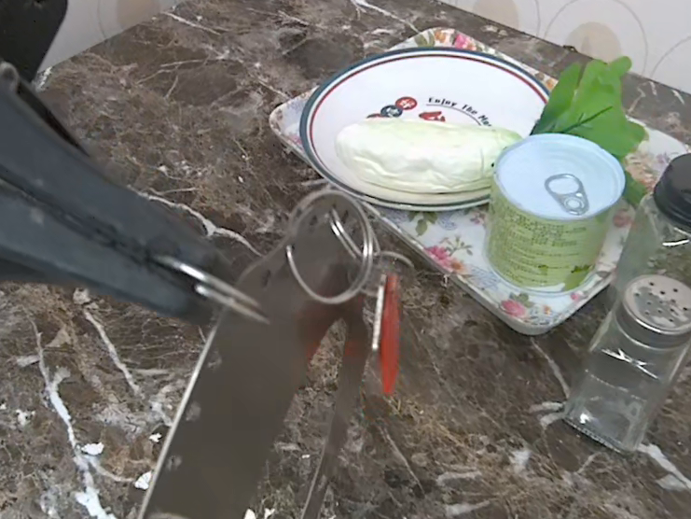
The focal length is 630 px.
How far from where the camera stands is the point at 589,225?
14.49 inches

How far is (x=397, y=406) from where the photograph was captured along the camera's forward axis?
0.358 metres

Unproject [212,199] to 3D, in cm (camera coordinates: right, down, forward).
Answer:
(-10.6, -4.2, 49.4)

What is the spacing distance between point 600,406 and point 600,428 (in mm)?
16

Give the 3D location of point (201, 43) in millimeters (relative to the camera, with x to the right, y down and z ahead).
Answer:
(-150, -207, 662)

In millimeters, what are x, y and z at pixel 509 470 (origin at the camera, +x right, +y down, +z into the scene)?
(86, 106, 328)

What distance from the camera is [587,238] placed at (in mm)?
375

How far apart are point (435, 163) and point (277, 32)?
312 millimetres

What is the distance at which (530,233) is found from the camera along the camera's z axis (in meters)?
0.377

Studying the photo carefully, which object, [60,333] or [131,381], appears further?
[60,333]

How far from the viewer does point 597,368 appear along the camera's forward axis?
0.308 m

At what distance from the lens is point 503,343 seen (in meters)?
0.385

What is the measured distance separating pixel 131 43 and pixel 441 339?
478 mm

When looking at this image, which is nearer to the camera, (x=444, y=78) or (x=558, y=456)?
(x=558, y=456)

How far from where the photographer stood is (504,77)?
53.9 cm

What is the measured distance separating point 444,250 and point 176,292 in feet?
1.151

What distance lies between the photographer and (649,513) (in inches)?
12.21

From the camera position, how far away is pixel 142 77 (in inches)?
24.64

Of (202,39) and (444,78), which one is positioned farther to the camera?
(202,39)

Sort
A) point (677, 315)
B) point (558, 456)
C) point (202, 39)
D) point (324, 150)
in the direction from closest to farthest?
point (677, 315)
point (558, 456)
point (324, 150)
point (202, 39)

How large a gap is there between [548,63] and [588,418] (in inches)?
14.28

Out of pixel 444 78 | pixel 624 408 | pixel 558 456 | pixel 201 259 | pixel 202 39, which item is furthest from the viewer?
pixel 202 39

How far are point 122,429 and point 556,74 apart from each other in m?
0.460
